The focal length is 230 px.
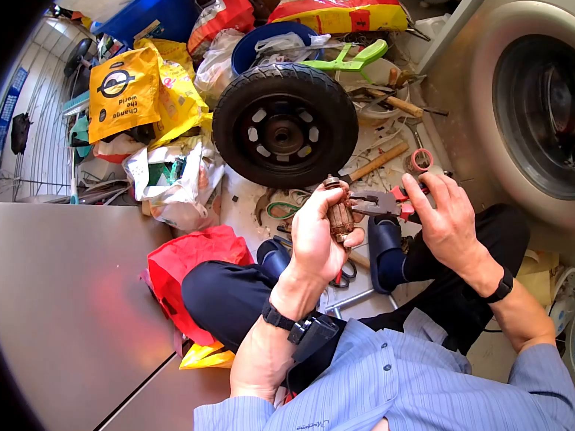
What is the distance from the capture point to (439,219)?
24.9 cm

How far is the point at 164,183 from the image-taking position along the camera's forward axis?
0.69m

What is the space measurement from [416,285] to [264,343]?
641 millimetres

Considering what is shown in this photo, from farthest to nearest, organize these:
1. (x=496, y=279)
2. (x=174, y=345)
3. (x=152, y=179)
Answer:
(x=152, y=179)
(x=174, y=345)
(x=496, y=279)

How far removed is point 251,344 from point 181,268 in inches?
10.48

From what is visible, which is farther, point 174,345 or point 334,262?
point 174,345

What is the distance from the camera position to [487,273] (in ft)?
0.75

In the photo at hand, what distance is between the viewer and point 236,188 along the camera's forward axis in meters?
0.80

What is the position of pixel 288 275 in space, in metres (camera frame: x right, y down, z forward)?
(0.000, 0.072, 0.271)

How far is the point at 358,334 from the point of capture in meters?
0.36

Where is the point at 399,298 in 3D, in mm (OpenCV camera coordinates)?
(396, 302, 714)

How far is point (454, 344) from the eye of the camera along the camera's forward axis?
0.30m

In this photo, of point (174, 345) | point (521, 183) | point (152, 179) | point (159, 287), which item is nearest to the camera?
point (521, 183)

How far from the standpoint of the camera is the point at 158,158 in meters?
0.68

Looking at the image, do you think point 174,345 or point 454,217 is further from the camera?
point 174,345

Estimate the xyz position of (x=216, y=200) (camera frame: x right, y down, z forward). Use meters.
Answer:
(-0.240, -0.049, 0.741)

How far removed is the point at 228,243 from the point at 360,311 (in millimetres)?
512

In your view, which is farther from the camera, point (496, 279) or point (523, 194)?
point (523, 194)

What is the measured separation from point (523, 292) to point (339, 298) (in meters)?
0.61

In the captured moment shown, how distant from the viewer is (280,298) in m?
0.28

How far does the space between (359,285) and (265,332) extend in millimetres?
536

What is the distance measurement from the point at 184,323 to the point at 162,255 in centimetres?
26.4

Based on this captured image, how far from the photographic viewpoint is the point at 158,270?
477 mm
